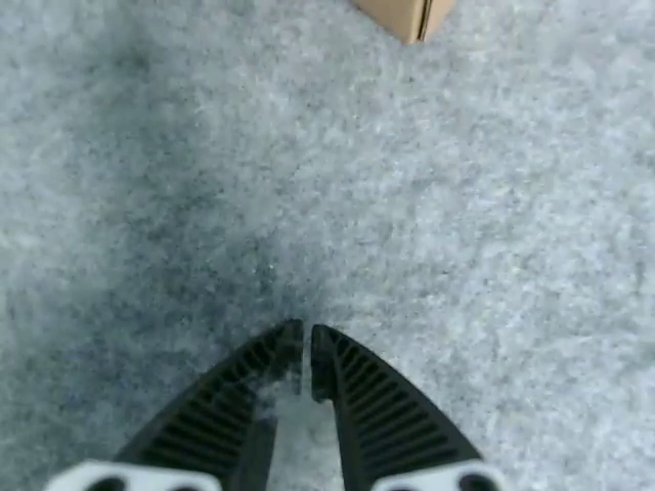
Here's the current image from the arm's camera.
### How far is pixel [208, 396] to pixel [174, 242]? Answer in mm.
61 millimetres

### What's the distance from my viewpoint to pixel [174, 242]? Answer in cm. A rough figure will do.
14 centimetres

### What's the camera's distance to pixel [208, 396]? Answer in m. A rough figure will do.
0.10 metres

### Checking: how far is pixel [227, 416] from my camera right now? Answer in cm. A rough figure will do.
9 centimetres

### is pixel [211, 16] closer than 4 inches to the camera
No

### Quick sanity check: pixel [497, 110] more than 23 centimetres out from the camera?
No

